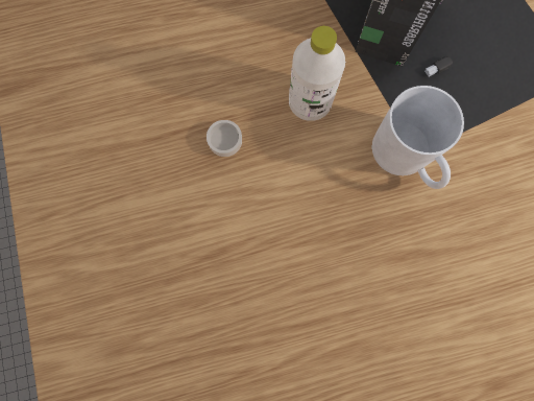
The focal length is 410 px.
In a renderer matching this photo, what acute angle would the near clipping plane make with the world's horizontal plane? 12°.
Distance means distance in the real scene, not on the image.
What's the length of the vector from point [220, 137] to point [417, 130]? 30.1 cm.
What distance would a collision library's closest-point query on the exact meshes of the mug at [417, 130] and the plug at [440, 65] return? 8.4 cm.
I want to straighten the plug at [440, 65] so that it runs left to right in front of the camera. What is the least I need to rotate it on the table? 29°.
